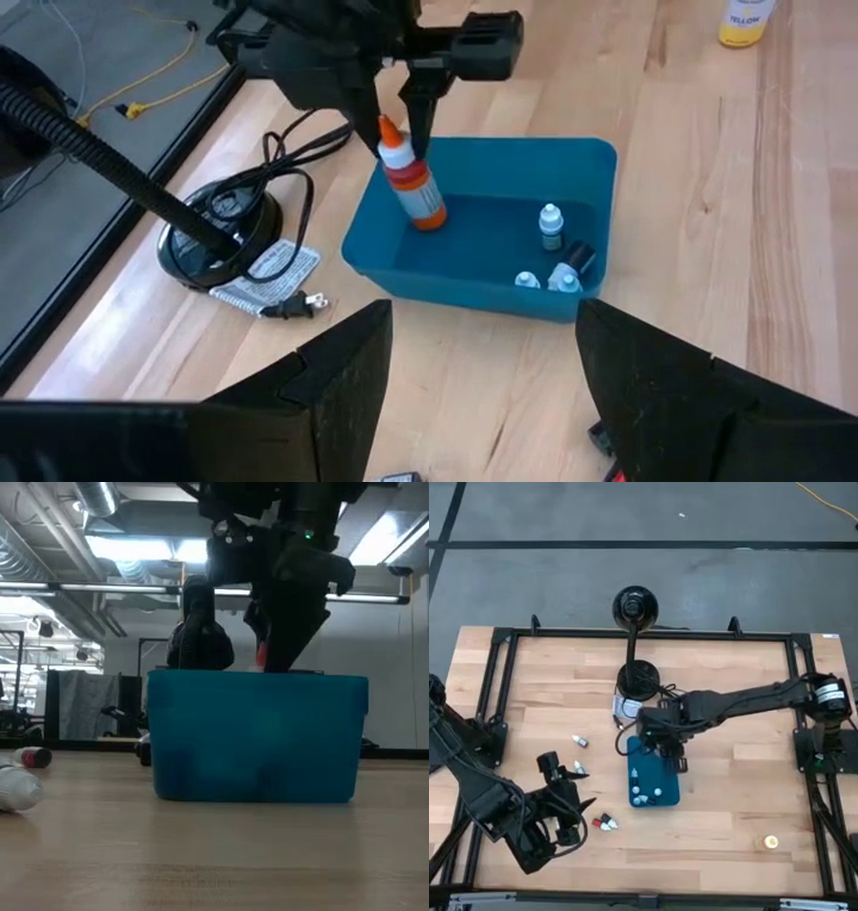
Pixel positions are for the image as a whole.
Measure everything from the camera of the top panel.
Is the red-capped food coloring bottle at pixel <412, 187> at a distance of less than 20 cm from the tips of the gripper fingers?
no
